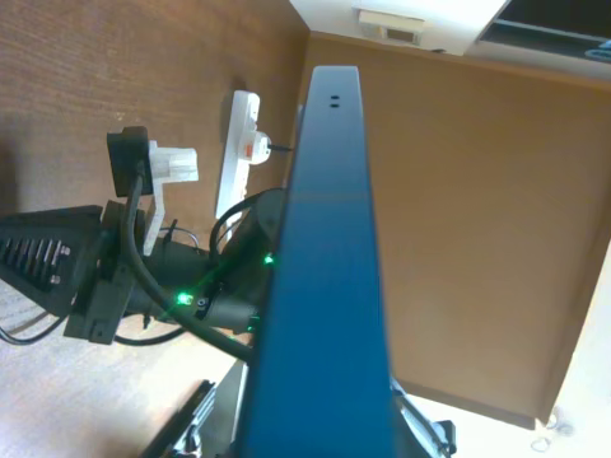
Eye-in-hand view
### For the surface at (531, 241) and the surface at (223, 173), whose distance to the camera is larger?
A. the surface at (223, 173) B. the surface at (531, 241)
B. the surface at (531, 241)

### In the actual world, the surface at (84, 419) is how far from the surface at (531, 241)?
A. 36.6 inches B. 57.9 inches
A. 36.6 inches

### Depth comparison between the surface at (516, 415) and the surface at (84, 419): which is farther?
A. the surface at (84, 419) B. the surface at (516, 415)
B. the surface at (516, 415)

